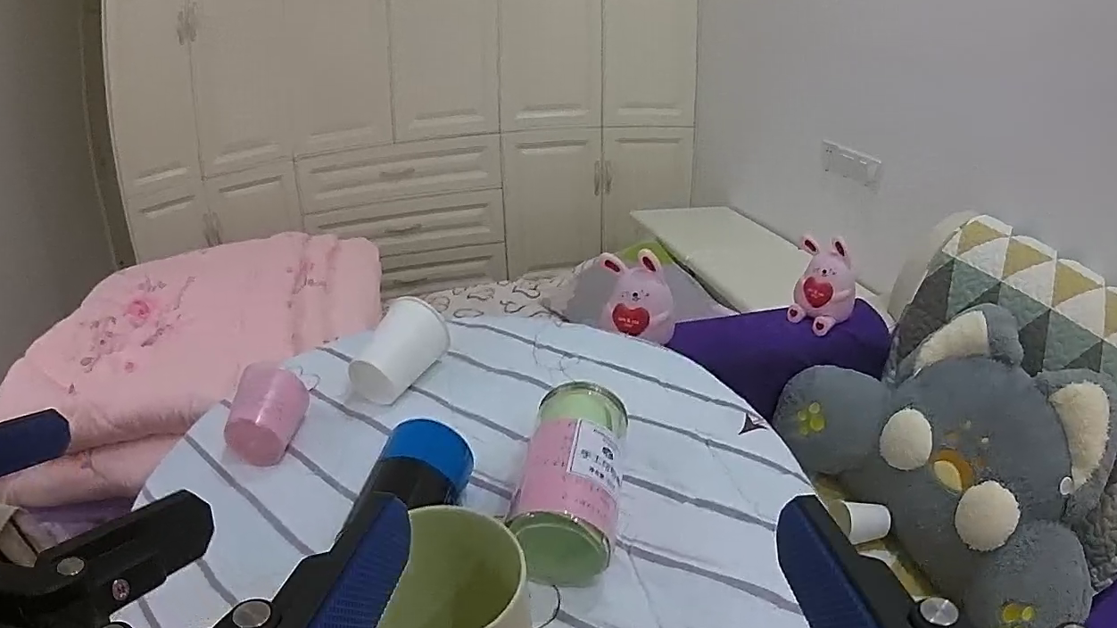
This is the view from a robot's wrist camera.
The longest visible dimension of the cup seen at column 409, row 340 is 4 inches.
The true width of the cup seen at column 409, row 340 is 2 inches.
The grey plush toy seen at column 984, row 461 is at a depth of 23 inches.
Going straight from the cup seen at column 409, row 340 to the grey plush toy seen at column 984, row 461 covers 28 inches.
